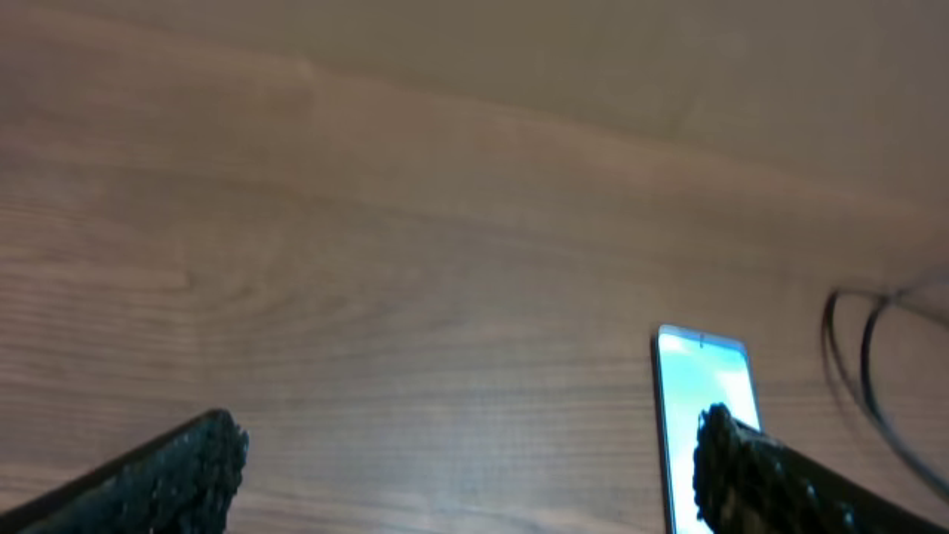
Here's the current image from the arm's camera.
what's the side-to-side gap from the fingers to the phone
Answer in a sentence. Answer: In the left-right direction, the phone is displaced from the claw by 6.5 inches right.
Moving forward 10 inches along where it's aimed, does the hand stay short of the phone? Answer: nope
